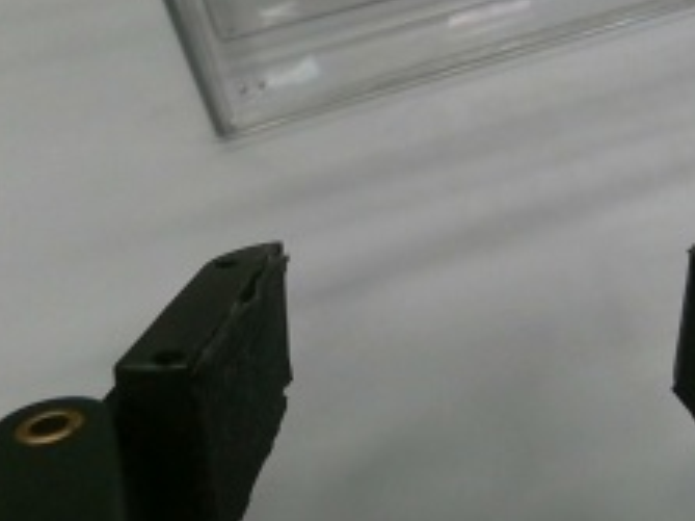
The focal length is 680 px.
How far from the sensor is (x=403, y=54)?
7.12 inches

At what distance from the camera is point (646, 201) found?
15.0 cm

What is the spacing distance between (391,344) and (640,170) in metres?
0.07

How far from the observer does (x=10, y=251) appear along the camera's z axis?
0.16m

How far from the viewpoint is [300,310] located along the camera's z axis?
5.70 inches

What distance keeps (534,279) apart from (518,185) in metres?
0.03

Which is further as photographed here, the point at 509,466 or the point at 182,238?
the point at 182,238

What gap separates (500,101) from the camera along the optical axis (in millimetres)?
170

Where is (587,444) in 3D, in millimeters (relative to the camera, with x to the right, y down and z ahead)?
(45, 35, 123)

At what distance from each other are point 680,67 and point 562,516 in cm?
12.1

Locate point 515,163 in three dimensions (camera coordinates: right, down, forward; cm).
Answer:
(4.1, -2.3, 15.9)

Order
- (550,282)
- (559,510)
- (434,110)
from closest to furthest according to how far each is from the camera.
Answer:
(559,510)
(550,282)
(434,110)

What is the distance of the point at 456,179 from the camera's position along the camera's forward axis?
158mm

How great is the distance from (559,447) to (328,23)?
0.13 meters

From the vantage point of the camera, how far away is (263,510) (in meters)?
0.12

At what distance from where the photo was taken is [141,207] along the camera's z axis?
0.534 ft

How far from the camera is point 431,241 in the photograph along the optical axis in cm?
15.0

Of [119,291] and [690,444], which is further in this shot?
[119,291]

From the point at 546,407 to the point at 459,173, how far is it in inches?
2.34

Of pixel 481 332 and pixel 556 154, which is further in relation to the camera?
pixel 556 154

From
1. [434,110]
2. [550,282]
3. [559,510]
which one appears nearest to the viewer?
[559,510]

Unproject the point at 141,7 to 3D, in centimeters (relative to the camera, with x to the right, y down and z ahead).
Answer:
(-5.9, -7.3, 20.1)

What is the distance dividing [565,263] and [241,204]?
0.246 feet
